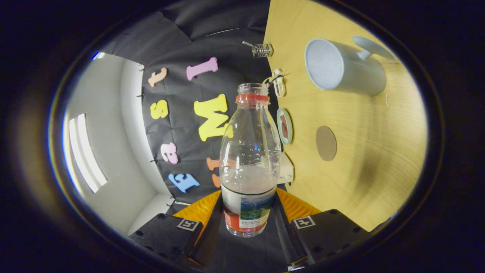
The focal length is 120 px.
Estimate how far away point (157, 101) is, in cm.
99.9
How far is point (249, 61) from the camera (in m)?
0.737
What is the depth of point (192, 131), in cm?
98.5
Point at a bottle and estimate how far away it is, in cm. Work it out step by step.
Location: (250, 158)
Opposite edges: (219, 157), (279, 163)
Apparent span = √((279 − 219)² + (163 − 157)²) = 60 px
Actual span ≈ 5.2 cm
Depth = focal length × actual span / apparent span = 120 × 5.2 / 60 = 10.4 cm
